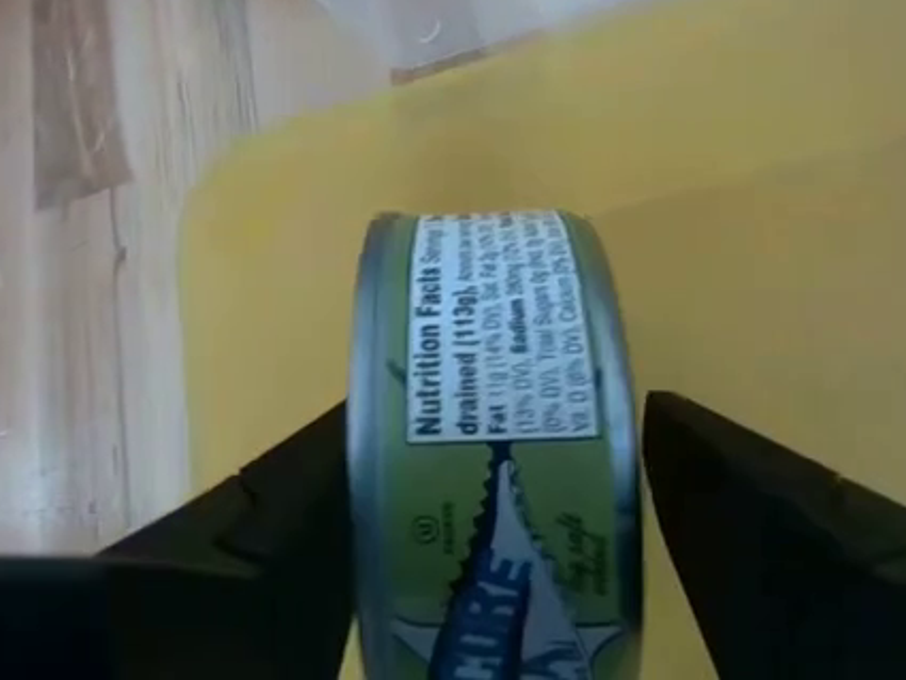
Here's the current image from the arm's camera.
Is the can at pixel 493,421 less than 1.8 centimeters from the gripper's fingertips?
Nope.
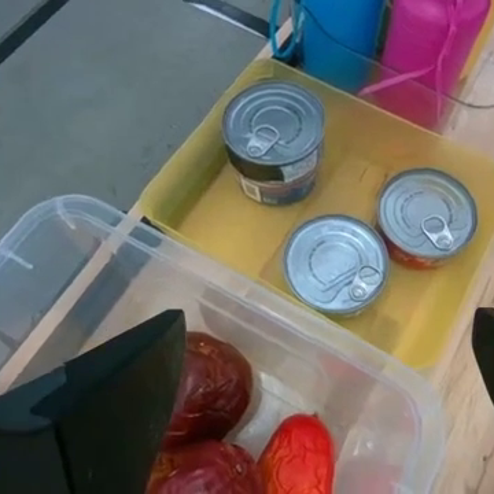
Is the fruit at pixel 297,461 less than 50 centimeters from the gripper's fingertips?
Yep.
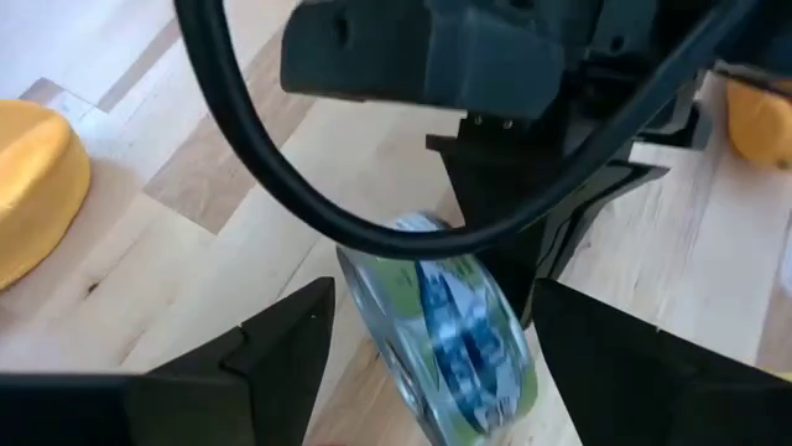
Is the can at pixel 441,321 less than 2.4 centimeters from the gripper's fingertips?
Yep.
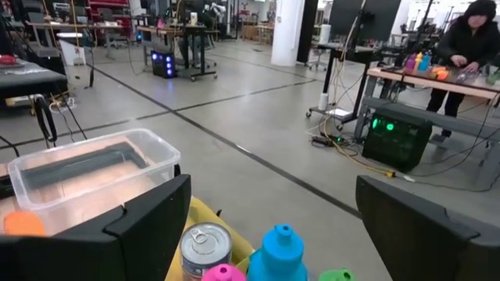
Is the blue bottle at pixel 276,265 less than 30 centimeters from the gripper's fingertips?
Yep.
